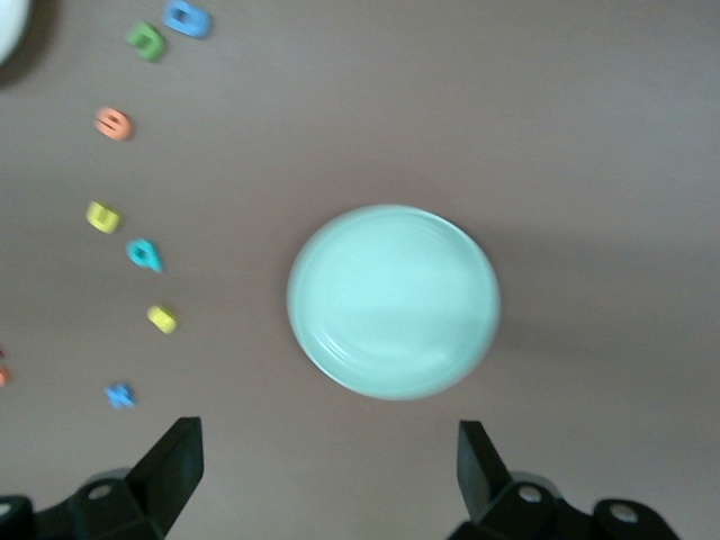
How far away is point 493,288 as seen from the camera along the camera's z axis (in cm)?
41.1

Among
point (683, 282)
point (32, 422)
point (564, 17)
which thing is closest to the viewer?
point (564, 17)

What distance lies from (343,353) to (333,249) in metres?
0.12

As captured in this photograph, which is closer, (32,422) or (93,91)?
(93,91)

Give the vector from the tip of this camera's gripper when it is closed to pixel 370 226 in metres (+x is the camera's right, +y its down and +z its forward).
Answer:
(0.018, -0.102, 0.249)

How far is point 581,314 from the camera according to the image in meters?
0.44

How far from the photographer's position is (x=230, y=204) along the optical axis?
0.42 meters

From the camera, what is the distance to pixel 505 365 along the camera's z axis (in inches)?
18.21

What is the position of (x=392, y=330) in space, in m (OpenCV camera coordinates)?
(0.030, 0.060, 0.451)

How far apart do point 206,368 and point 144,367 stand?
2.80 inches

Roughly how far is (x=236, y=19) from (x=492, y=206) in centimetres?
28.3

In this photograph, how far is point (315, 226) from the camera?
1.398 ft

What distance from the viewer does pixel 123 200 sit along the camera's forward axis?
427 mm

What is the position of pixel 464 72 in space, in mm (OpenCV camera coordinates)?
(88, -174, 379)

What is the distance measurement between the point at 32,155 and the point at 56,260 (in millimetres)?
106

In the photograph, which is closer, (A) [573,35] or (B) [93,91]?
(A) [573,35]

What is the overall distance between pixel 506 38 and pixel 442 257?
19.8 cm

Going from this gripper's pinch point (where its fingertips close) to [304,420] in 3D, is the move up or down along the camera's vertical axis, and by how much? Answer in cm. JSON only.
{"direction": "down", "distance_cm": 11.0}

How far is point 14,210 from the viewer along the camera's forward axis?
43.5 centimetres

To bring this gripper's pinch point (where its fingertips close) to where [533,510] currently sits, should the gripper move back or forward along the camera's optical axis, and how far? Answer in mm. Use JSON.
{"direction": "back", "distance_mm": 66}

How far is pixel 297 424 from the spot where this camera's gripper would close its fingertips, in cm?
36.0

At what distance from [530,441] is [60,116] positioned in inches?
23.16

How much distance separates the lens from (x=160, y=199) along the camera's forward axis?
42.5 centimetres

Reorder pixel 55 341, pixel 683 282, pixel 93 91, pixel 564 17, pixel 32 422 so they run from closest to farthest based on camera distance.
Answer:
pixel 564 17
pixel 93 91
pixel 683 282
pixel 55 341
pixel 32 422

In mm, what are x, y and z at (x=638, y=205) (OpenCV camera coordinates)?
(259, -63, 407)

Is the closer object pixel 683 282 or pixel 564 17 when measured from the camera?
pixel 564 17

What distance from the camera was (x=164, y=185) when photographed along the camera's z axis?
421 millimetres
